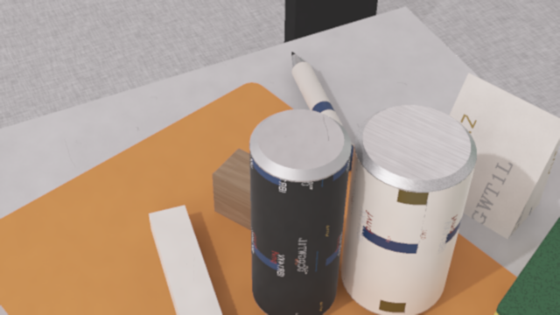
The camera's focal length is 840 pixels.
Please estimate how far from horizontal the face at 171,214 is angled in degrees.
0
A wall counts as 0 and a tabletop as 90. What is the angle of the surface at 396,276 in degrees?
0
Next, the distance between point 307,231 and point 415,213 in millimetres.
58
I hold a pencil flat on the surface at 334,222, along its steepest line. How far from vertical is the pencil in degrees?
0
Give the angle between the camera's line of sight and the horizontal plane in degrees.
45
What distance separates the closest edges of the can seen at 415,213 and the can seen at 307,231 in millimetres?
4
